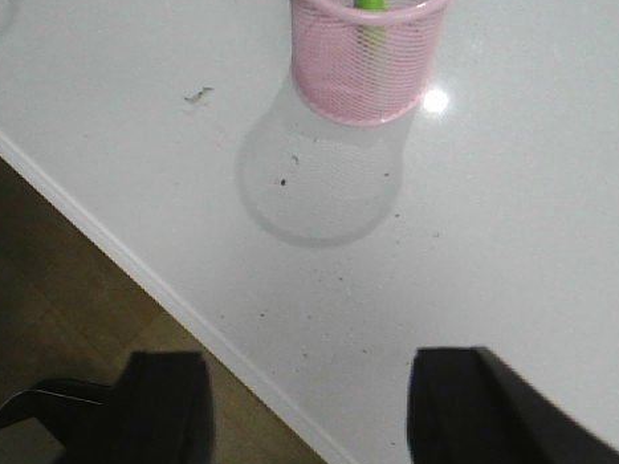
[request] Does the cup at [377, 17] appear deeper in the image than pixel [615, 68]? Answer in JSON.
[reply] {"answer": false}
[request] Which is the closer of the two, pixel [80, 3] or pixel [322, 383]? Answer in JSON.
[reply] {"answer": "pixel [322, 383]"}
[request] Please identify which of pixel [154, 326] and pixel [615, 139] is nearest the camera. Answer in JSON.
[reply] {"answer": "pixel [615, 139]"}
